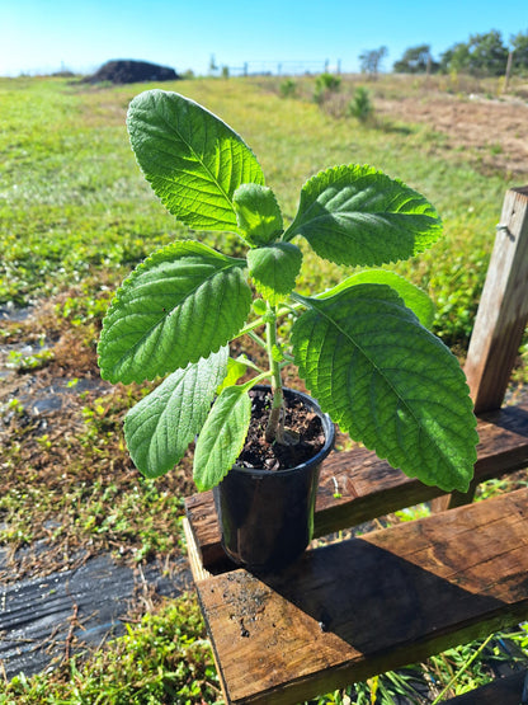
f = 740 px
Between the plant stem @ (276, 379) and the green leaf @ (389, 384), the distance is 14.9 cm.
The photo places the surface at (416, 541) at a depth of 78.8 cm.
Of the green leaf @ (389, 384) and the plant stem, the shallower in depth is the green leaf.
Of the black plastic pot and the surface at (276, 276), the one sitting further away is the black plastic pot.
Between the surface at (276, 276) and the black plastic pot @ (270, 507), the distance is 24.8 cm.
